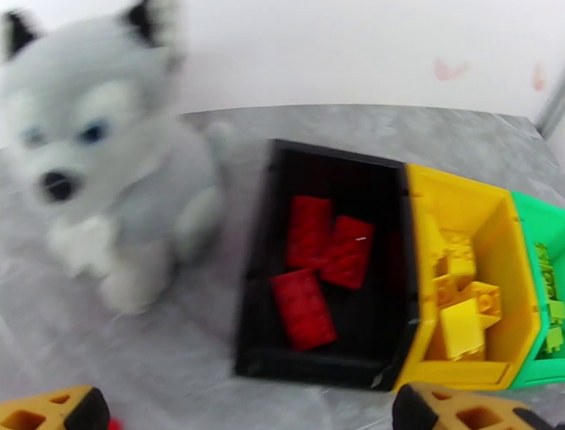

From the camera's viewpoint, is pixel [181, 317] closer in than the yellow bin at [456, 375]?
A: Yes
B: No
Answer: B: No
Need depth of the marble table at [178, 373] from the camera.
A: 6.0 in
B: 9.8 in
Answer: B: 9.8 in
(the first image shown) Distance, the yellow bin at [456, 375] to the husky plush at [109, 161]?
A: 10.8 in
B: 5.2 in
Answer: A: 10.8 in
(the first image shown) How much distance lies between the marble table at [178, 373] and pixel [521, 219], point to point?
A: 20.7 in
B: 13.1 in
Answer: B: 13.1 in
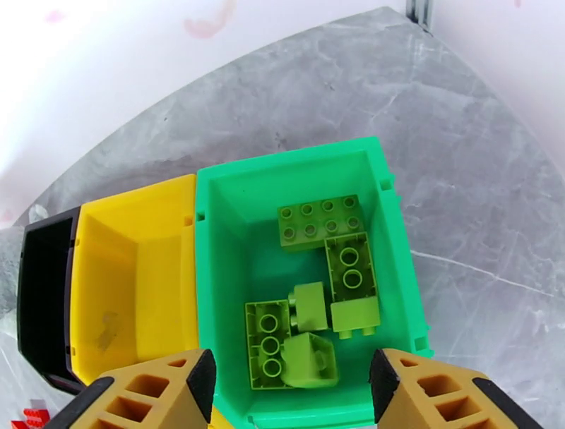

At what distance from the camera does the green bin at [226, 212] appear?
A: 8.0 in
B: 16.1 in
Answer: A: 8.0 in
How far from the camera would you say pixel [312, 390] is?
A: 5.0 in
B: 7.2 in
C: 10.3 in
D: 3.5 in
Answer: B: 7.2 in
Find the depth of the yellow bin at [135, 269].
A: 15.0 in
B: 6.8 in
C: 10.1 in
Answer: C: 10.1 in
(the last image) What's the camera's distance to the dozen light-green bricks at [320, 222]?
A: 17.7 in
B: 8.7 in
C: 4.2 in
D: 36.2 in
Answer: B: 8.7 in
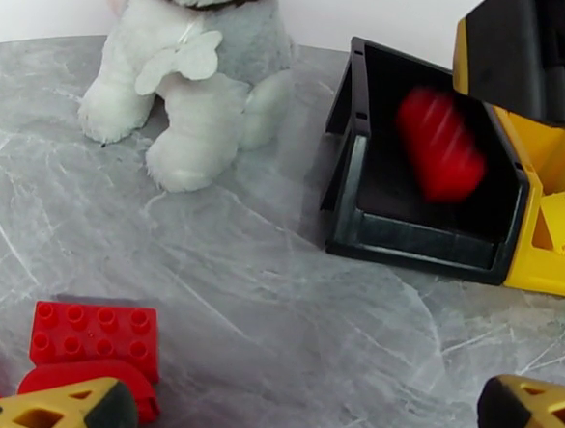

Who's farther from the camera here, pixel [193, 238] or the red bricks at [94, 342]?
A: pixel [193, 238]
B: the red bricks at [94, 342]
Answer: A: pixel [193, 238]
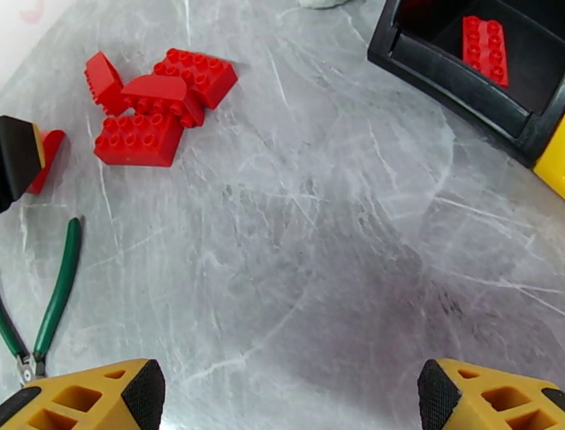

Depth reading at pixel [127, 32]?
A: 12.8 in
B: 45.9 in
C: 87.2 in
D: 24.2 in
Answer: A: 12.8 in
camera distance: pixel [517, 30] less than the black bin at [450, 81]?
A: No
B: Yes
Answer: A: No
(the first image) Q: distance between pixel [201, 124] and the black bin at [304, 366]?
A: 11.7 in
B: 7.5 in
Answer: A: 11.7 in
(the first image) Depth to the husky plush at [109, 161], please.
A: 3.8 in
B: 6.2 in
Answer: B: 6.2 in
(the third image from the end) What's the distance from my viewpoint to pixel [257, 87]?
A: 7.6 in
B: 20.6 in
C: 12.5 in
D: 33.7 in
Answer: C: 12.5 in
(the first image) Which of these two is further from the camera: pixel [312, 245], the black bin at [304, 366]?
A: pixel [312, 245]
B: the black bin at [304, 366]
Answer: A: pixel [312, 245]
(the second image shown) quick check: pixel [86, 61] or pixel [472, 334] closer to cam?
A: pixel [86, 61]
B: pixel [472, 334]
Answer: B: pixel [472, 334]
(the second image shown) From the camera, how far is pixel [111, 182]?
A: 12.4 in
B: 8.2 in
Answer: A: 12.4 in
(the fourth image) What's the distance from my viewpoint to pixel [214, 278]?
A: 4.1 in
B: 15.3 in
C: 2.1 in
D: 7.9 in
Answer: D: 7.9 in
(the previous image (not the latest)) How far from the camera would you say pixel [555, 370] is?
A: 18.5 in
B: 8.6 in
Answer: B: 8.6 in
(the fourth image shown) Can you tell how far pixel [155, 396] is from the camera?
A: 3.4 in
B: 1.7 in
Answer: A: 3.4 in
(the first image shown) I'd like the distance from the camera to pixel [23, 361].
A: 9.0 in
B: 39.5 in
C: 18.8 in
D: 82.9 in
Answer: A: 9.0 in
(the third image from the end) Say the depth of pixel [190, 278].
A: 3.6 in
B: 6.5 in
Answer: B: 6.5 in
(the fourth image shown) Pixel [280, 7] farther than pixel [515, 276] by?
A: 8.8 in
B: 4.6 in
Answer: B: 4.6 in
